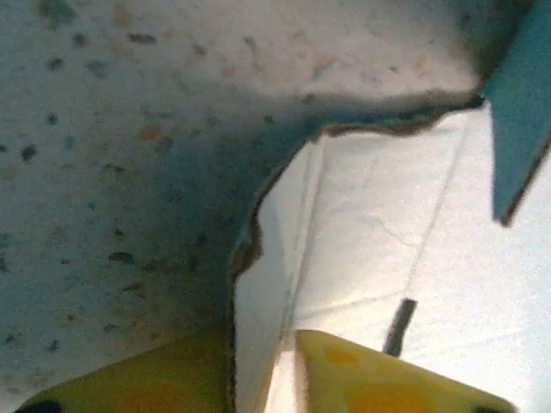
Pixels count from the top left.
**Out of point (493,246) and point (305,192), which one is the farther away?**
point (493,246)

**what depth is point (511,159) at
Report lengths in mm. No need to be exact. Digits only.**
80

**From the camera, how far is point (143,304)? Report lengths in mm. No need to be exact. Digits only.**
83

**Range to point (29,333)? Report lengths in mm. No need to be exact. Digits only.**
77

